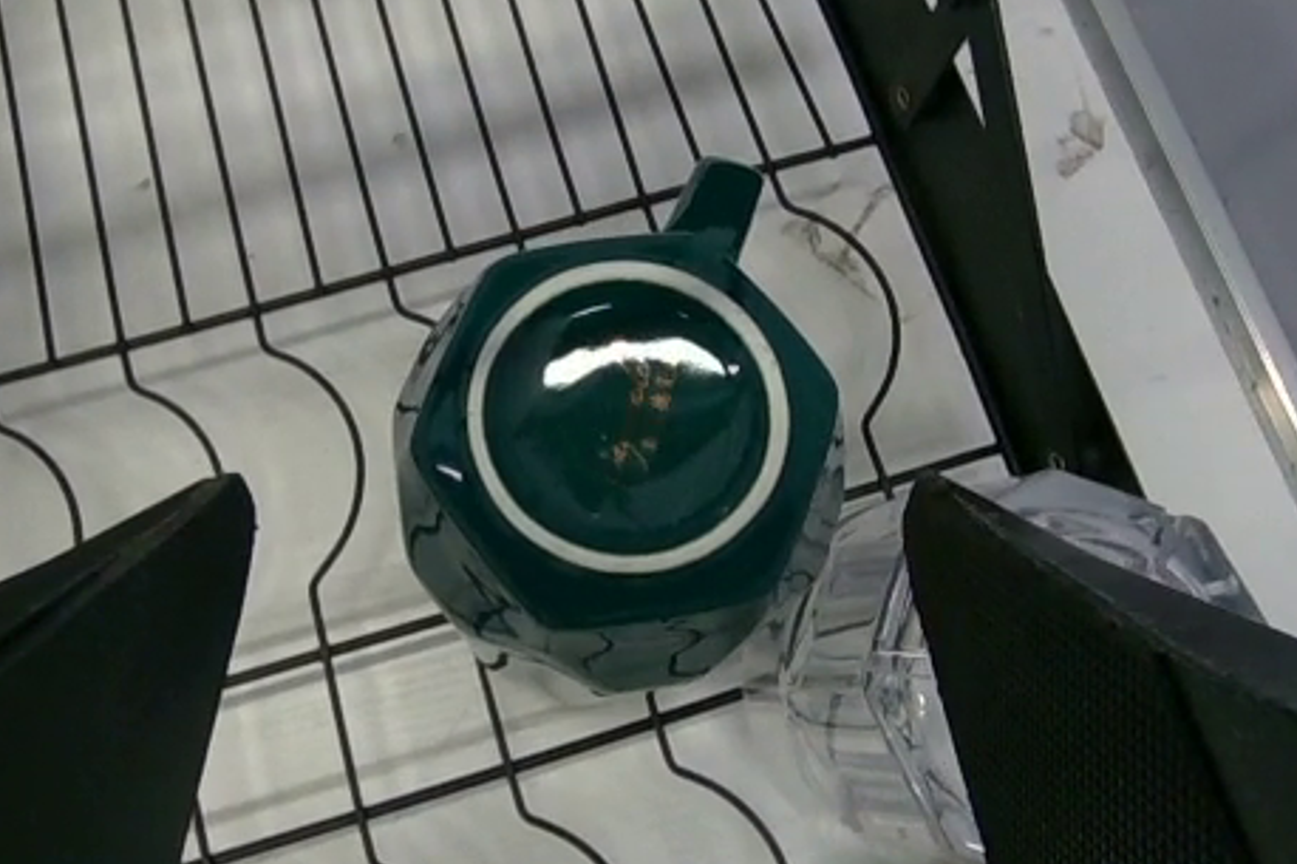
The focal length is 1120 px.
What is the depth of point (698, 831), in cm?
25.7
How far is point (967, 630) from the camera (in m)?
0.125
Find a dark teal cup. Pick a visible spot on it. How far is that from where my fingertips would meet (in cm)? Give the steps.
Where the fingertips would meet: pixel (569, 486), depth ≈ 14.9 cm
Dark teal cup: pixel (618, 426), depth ≈ 16.1 cm
Forward = object depth − fingertip depth = 16.1 − 14.9 = 1.2 cm
Right of the fingertips ≈ 0.7 cm
Down from the fingertips ≈ -0.7 cm
Distance = √(forward² + right² + down²) = √(1.2² + 0.7² + (-0.7)²) = 1.6 cm
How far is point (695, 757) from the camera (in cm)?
26.2
